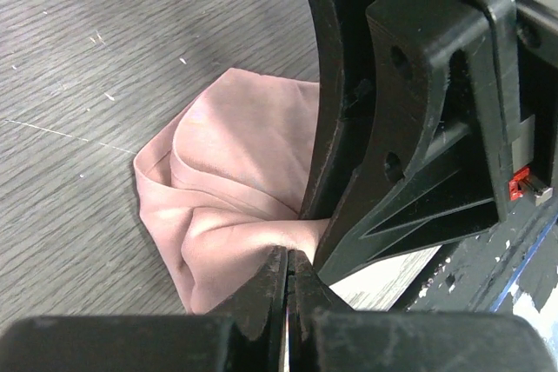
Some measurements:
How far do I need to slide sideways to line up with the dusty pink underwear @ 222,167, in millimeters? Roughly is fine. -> 27 millimetres left
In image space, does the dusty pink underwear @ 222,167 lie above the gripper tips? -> Yes
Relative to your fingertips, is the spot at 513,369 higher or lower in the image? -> Lower
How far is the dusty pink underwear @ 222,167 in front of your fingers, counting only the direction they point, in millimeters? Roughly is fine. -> Approx. 35 millimetres
